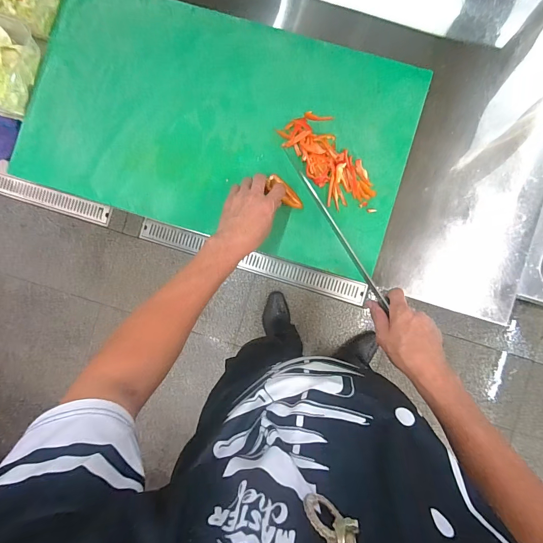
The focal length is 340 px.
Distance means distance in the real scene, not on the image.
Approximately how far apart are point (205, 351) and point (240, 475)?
3.911ft

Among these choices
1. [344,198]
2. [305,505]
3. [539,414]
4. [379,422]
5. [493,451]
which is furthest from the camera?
[539,414]

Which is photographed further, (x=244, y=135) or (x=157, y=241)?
(x=157, y=241)

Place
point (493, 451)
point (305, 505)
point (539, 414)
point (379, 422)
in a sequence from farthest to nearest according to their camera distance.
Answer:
point (539, 414), point (493, 451), point (379, 422), point (305, 505)

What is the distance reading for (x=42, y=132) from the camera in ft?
1.99

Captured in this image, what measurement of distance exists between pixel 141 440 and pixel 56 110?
1.26m

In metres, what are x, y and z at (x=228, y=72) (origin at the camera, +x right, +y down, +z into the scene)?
(-0.079, -0.365, 0.599)

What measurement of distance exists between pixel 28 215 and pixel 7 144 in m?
0.92

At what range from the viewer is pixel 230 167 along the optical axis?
1.966ft

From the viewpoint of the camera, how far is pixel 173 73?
1.973 feet

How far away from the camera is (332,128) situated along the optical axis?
587 millimetres

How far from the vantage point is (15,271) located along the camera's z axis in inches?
56.32

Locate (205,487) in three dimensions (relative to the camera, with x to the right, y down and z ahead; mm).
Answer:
(-47, 154, 246)

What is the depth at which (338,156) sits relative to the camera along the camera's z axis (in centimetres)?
57.5

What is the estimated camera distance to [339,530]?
0.22 metres

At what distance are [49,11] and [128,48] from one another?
16.0cm

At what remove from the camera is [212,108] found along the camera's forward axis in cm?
60.1

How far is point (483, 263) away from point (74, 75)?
823 mm

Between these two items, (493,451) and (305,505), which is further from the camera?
(493,451)

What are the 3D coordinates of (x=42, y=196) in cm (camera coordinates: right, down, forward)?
(-95.2, -31.5, 138.3)

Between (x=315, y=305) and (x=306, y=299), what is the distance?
44 millimetres

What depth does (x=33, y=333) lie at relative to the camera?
4.627ft

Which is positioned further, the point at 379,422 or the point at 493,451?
the point at 493,451
